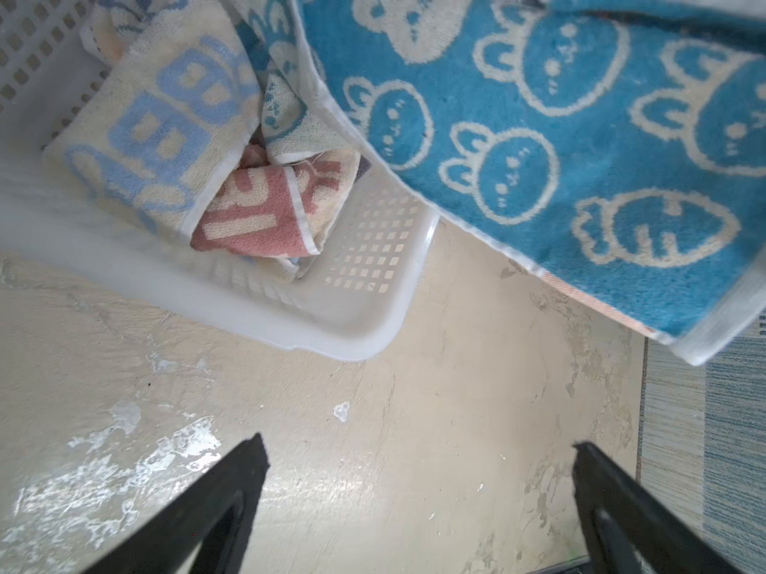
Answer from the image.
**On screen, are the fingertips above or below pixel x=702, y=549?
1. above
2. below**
1

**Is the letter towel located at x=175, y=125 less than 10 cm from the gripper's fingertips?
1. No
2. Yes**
1

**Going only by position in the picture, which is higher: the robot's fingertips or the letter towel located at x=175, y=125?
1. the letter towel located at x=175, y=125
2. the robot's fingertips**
1

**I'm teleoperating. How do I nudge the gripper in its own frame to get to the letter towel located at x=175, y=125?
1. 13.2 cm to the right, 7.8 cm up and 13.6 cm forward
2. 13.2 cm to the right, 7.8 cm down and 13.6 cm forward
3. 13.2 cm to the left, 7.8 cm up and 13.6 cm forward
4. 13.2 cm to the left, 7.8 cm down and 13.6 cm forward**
3

